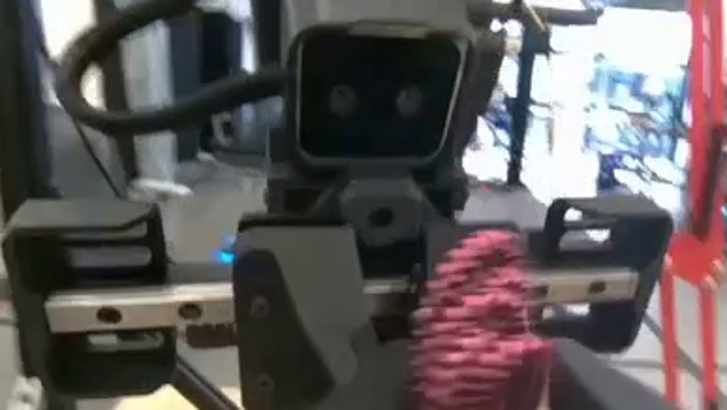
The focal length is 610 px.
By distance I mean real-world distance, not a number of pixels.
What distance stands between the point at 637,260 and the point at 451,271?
117 millimetres

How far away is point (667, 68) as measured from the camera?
473.2 centimetres

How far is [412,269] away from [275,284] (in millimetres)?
45

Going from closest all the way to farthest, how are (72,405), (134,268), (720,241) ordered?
(134,268) < (720,241) < (72,405)

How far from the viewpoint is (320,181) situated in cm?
18.9

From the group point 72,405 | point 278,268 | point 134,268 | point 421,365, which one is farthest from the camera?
point 72,405

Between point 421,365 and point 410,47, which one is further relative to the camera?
point 410,47

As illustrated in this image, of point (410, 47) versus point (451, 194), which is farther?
point (451, 194)

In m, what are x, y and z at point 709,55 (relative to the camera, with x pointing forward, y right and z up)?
(0.414, 0.243, 0.106)

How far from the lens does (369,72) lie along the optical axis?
0.175 meters

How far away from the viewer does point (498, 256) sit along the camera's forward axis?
4.00 inches

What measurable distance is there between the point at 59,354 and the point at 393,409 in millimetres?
134

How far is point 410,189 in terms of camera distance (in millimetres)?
184

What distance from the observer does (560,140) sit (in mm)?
4970

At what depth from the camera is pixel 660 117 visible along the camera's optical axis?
15.658 ft

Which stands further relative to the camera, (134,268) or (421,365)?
(134,268)

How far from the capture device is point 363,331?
0.145 meters

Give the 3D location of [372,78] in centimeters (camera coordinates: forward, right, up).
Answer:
(17.6, 0.3, 3.5)

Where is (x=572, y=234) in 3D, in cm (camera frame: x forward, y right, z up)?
(19.5, 6.9, -1.0)

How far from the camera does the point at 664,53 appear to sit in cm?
472.1

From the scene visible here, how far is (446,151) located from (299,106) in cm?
4.7

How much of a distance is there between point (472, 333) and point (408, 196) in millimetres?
90

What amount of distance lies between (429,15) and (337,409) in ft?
0.398
